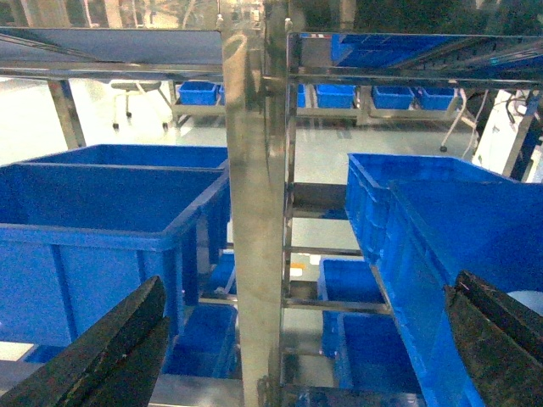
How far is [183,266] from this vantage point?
443mm

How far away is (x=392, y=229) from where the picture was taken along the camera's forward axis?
561 mm

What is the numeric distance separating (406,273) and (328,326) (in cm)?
55.3

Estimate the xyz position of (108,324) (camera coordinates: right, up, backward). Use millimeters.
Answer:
(-39, -26, -78)

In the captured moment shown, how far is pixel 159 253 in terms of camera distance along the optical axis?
1.242ft

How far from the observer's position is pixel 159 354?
0.308 ft

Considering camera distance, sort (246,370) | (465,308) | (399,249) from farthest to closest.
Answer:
(399,249) > (246,370) > (465,308)

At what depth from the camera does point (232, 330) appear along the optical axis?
841mm

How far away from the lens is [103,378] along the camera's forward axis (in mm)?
70

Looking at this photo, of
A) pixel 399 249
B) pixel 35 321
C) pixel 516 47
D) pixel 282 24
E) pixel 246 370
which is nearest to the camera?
pixel 282 24

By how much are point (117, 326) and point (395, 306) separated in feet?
1.660

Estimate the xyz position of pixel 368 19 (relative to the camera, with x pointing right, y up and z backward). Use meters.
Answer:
(0.047, 0.100, -0.179)

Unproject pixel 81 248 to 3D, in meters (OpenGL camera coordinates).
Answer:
(-0.219, -0.042, -0.379)

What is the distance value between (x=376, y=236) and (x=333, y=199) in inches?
16.03

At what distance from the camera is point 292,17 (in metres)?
0.181

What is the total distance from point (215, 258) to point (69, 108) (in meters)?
0.675

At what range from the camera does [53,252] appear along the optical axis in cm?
37.9

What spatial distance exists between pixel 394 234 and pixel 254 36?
430mm

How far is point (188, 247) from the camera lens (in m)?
0.453

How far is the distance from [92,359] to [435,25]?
0.678 feet

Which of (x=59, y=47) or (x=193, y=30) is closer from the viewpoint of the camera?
(x=193, y=30)

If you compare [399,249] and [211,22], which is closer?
[211,22]

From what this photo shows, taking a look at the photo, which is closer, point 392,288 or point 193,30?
point 193,30
